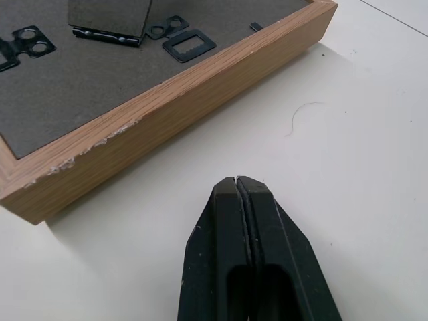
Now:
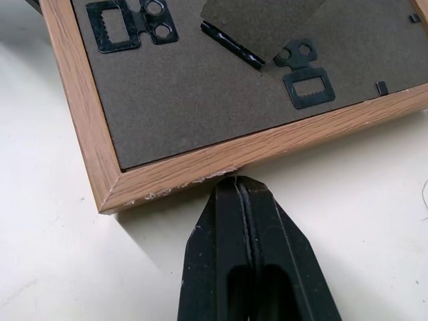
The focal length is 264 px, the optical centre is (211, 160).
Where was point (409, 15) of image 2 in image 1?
out of view
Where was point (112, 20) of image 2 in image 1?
out of view
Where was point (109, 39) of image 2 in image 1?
out of view
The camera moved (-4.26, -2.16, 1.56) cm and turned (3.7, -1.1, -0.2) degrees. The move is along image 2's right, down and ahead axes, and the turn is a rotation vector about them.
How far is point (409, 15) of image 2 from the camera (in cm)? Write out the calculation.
Match in image 1: out of view, so can't triangulate
Depth ≈ 13.2 cm
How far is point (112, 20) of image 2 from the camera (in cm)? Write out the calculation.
Match in image 1: out of view, so can't triangulate
Depth ≈ 9.4 cm
